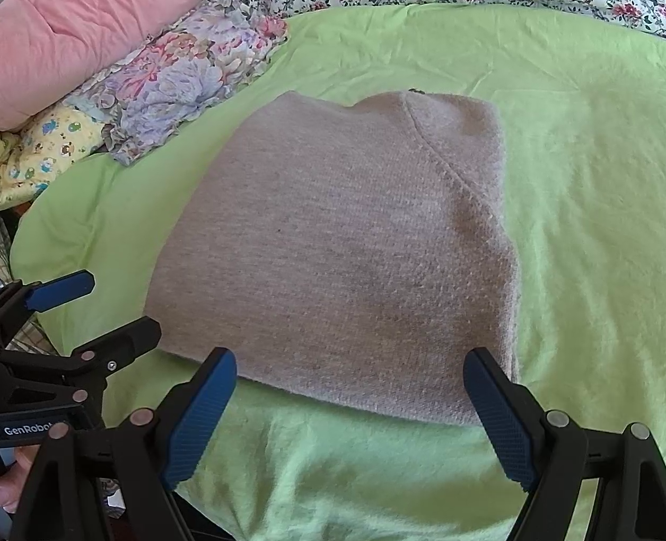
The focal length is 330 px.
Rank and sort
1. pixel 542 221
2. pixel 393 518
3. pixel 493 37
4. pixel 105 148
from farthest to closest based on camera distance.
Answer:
pixel 105 148 > pixel 493 37 > pixel 542 221 > pixel 393 518

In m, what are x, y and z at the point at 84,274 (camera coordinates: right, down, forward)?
(-0.187, 0.005, 0.192)

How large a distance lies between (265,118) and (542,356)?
0.267 m

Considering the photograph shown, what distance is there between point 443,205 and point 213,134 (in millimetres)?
415

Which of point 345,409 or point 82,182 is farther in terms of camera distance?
point 82,182

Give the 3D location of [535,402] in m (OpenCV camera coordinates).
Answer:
(0.056, 0.038, 0.073)

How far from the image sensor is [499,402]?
80mm

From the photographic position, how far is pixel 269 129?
22.9 cm

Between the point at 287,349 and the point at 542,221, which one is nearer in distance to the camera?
the point at 287,349

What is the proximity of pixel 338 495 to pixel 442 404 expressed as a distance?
2.72 inches

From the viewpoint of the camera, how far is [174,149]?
464 millimetres

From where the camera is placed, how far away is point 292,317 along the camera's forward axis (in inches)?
6.08

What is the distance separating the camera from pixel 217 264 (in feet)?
0.586

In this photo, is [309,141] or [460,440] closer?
[460,440]

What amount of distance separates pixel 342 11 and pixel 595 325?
64.8 cm

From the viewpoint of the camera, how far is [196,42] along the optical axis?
504 mm

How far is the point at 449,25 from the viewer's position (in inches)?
15.83

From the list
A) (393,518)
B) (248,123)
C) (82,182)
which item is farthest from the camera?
(82,182)

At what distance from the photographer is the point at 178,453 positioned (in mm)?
65

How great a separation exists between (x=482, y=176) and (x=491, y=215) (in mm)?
30

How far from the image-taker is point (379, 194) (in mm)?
169

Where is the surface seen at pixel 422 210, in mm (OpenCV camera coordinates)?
(45, -31, 160)

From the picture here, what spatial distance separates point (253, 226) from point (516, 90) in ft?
1.153
